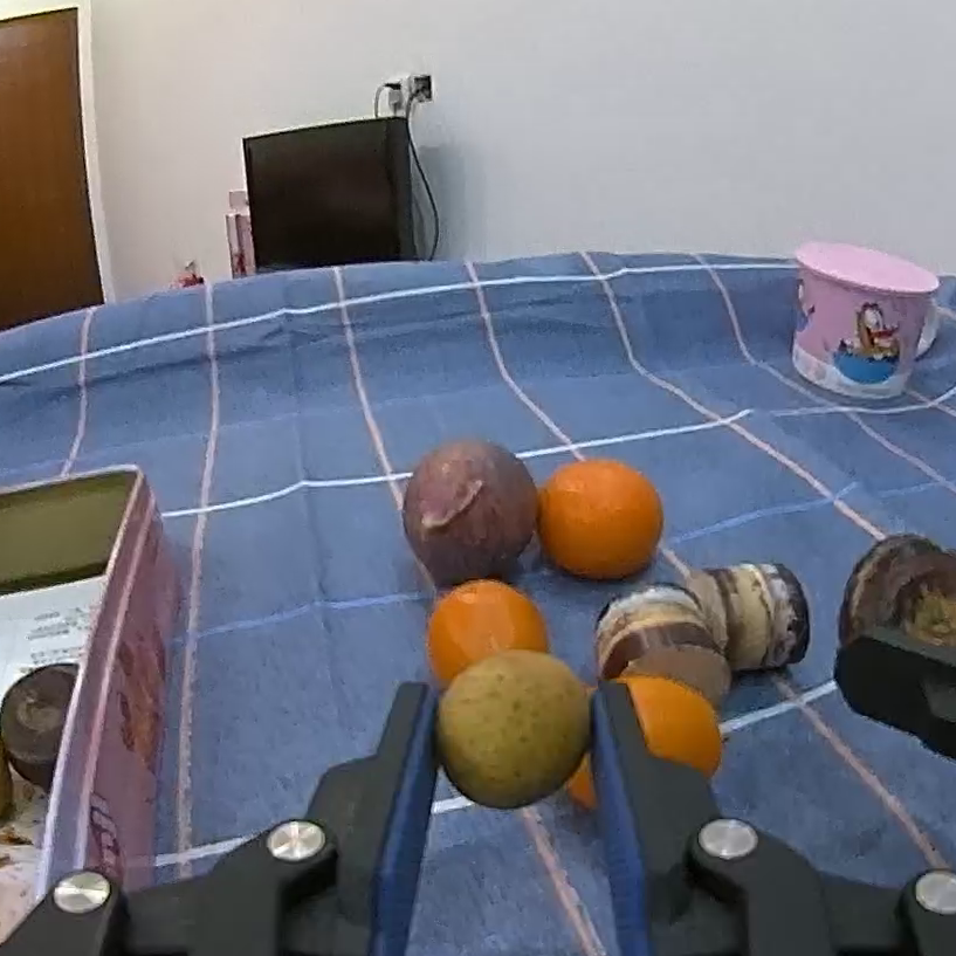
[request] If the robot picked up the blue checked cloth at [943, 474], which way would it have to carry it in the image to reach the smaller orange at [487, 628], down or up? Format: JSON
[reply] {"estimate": "down"}
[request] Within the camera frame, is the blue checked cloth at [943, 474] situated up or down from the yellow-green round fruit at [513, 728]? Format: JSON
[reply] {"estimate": "up"}
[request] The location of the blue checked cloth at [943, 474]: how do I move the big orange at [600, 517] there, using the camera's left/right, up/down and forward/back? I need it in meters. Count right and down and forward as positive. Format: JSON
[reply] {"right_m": 0.197, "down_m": -0.024, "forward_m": 0.085}
